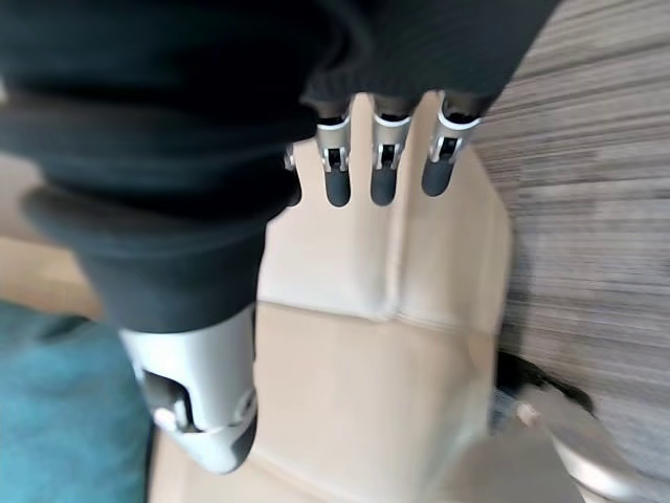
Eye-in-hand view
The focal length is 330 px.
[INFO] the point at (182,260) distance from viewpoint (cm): 6.3
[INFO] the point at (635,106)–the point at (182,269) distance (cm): 77.6
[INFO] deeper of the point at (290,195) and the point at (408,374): point at (408,374)
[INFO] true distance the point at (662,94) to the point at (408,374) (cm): 63.1
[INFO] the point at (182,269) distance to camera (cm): 6.5
